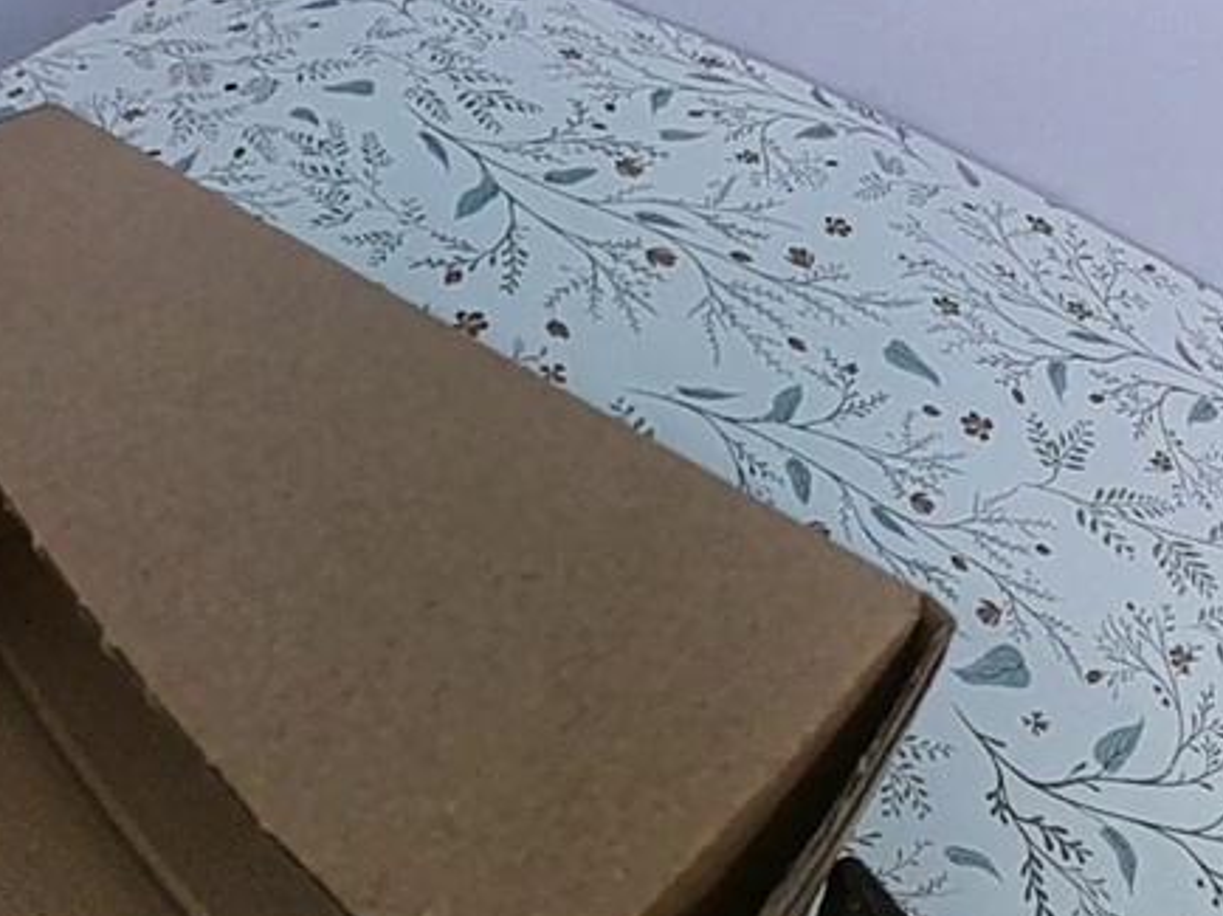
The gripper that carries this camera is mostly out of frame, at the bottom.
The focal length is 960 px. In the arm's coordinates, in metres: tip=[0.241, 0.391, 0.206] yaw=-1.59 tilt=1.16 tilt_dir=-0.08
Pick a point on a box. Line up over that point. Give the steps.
Box: at (333, 635)
Where the gripper would land: (627, 906)
Error right in the image ~ -0.028 m
Error up in the image ~ 0.014 m
Image right, in the arm's axes = (cos(yaw), sin(yaw)) = (cos(-1.59), sin(-1.59)) = (-0.019, -1.000)
Image up, in the arm's axes = (-sin(yaw), cos(yaw)) = (1.000, -0.019)
Move = error right * image right + error up * image up = -0.028 * (-0.019, -1.000) + 0.014 * (1.000, -0.019) = (0.015, 0.028) m
Target = tip + move = (0.241, 0.391) + (0.015, 0.028) = (0.256, 0.419) m
Distance to move = sqrt(0.015**2 + 0.028**2) = 0.032 m
Already lined up (within 0.02 m)? 0.032 >= 0.02, so no
